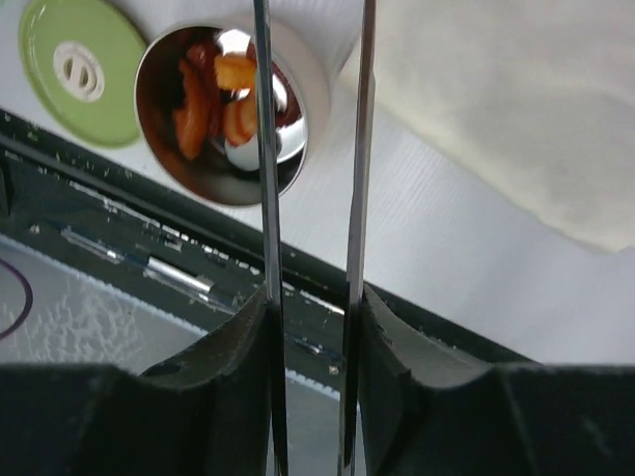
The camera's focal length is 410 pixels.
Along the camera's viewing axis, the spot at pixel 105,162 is 38.6 cm out.
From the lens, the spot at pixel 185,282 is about 42.0 cm away.
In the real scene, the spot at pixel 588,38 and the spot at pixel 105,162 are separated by 38.9 cm, point to point.
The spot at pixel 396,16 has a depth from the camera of 23.4 cm.
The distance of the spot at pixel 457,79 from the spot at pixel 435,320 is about 21.9 cm.
